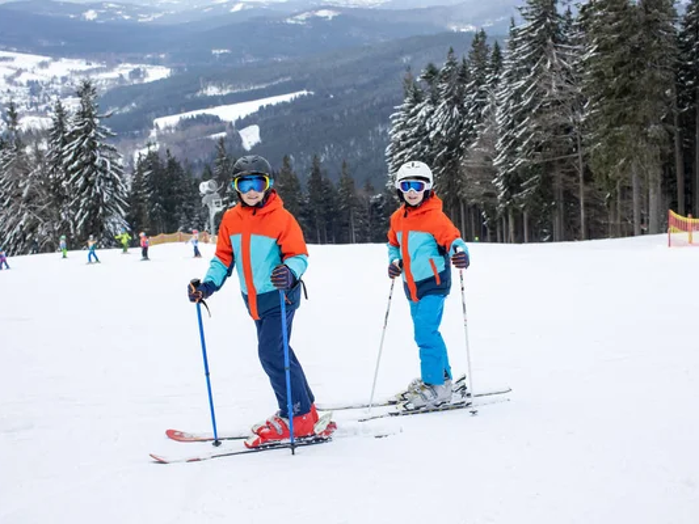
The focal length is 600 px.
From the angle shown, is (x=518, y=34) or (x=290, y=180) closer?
(x=518, y=34)

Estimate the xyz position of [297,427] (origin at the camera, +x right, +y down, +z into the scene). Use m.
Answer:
(-0.40, 1.27, 4.57)

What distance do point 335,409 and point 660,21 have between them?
91.3 feet

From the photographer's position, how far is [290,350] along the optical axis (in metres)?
4.60

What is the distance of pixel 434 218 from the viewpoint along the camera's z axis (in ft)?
16.5

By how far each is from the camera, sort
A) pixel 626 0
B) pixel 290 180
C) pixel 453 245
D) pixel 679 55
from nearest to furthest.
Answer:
pixel 453 245
pixel 626 0
pixel 679 55
pixel 290 180

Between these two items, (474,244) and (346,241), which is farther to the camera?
(346,241)

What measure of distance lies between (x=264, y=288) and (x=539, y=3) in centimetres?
3124

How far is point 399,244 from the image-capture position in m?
5.30

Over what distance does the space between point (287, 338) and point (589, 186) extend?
3195 cm

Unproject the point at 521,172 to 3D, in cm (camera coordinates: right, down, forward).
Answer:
(965, -504, 3399)

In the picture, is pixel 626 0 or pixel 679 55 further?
pixel 679 55

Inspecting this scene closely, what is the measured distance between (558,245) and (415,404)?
21.8 m

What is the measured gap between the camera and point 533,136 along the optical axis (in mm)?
32084

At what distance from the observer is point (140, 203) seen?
67.8 m

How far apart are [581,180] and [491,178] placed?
28.9ft

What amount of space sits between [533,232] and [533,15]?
1723 centimetres

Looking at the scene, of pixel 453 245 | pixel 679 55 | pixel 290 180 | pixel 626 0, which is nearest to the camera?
pixel 453 245

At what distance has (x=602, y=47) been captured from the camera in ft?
89.9

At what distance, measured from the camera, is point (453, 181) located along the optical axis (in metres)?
45.7

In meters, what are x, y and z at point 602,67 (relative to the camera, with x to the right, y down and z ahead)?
(11.41, -8.77, 27.34)

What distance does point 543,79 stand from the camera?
103 feet

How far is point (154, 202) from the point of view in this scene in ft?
224
